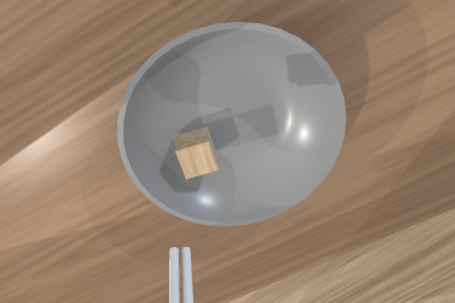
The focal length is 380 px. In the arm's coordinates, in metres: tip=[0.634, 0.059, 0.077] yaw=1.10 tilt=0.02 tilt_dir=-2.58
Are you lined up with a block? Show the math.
Block: at (196, 152)
Where the gripper would land: (179, 161)
Error right in the image ≈ 0.008 m
Error up in the image ≈ 0.005 m
Image right, in the arm's axes = (cos(yaw), sin(yaw)) = (cos(1.10), sin(1.10)) = (0.454, 0.891)
Image up, in the arm's axes = (-sin(yaw), cos(yaw)) = (-0.891, 0.454)
Move = error right × image right + error up × image up = 0.008 × (0.454, 0.891) + 0.005 × (-0.891, 0.454) = (-0.001, 0.009) m
New position = tip + move = (0.634, 0.059) + (-0.001, 0.009) = (0.633, 0.068) m
Distance to move = √((-0.001)² + 0.009²) = 0.009 m
Lined up (within 0.02 m)? 0.009 < 0.02, so yes
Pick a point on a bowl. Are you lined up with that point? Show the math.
Bowl: at (246, 116)
Where the gripper would land: (179, 161)
Error right in the image ≈ 0.037 m
Error up in the image ≈ 0.015 m
Image right, in the arm's axes = (cos(yaw), sin(yaw)) = (cos(1.10), sin(1.10)) = (0.454, 0.891)
Image up, in the arm's axes = (-sin(yaw), cos(yaw)) = (-0.891, 0.454)
Move = error right × image right + error up × image up = 0.037 × (0.454, 0.891) + 0.015 × (-0.891, 0.454) = (0.003, 0.040) m
New position = tip + move = (0.634, 0.059) + (0.003, 0.040) = (0.637, 0.099) m
Distance to move = √(0.003² + 0.040²) = 0.040 m
Lined up (within 0.02 m)? 0.040 ≥ 0.02, so no
